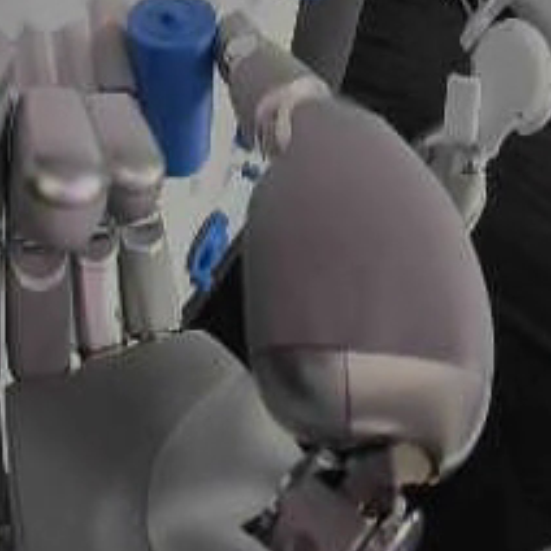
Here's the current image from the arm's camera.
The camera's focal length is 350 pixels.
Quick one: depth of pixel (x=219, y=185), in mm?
Around 321 mm.
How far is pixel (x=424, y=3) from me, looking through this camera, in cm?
Around 204.4 cm.
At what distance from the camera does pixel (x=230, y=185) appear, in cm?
Around 34.7 cm.
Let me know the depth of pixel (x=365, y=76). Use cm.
Around 148.6 cm.
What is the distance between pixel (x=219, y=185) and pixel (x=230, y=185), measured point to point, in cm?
Around 2.7 cm.
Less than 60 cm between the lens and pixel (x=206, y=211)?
Yes.
